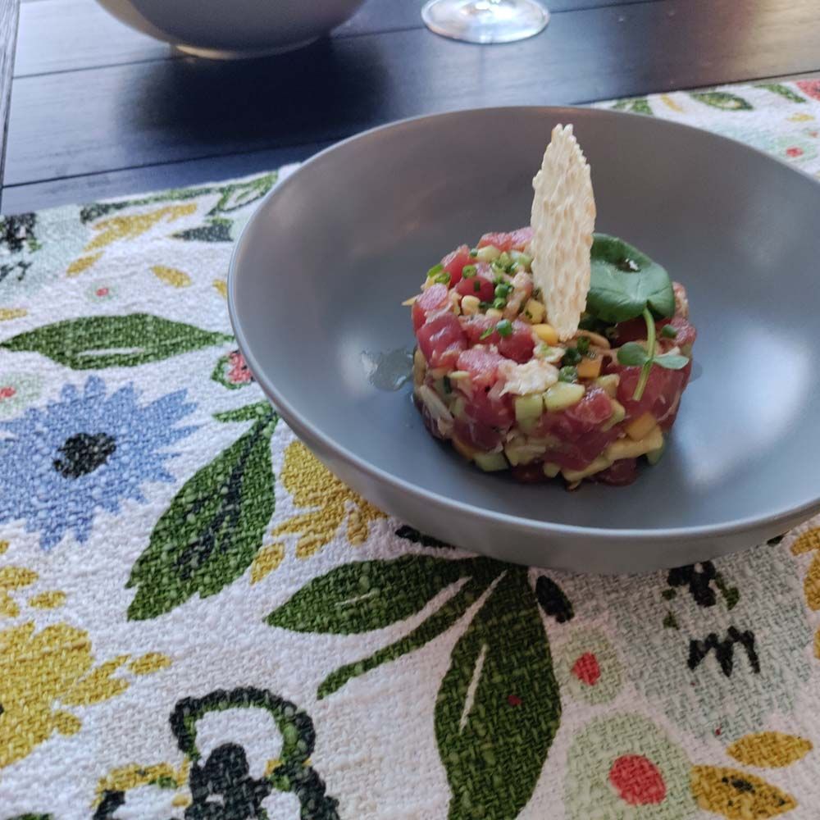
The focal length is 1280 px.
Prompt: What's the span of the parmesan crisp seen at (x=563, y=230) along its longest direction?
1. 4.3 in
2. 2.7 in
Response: 2

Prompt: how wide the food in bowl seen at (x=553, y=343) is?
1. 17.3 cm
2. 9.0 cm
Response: 2

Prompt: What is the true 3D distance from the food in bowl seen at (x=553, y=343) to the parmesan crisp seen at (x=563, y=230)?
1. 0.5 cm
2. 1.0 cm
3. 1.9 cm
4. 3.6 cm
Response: 4

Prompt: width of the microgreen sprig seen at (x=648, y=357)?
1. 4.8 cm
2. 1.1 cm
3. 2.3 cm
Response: 3

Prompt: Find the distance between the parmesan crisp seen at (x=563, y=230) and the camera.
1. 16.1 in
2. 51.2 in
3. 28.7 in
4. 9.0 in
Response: 1

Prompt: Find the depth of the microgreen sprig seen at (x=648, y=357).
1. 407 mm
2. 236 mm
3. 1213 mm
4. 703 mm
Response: 1

